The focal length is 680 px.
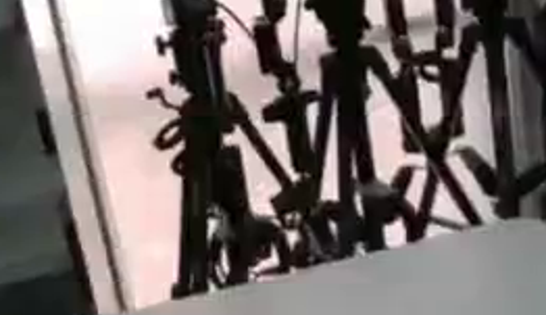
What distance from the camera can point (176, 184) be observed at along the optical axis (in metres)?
1.397

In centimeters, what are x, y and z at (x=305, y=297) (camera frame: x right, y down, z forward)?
(2.3, 10.5, 51.3)

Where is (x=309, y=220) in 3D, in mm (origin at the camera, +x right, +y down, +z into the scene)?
(60, 112, 1222)

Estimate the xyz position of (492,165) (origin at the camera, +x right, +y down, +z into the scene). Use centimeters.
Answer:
(45.4, 2.1, 150.9)

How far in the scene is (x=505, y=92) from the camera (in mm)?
1330

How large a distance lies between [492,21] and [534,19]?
10.4cm

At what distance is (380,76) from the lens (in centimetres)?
128.1

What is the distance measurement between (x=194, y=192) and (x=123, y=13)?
618mm

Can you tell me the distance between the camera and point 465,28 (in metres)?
1.372

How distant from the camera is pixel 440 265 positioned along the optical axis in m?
0.535

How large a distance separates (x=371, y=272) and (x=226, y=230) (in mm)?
555

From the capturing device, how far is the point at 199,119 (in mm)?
1106

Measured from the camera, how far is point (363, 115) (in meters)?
1.278

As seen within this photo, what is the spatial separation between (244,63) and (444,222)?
553 mm

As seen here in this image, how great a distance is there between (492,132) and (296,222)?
0.437 metres

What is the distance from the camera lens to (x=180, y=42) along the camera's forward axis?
1.071 metres

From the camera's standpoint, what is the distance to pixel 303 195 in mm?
1202
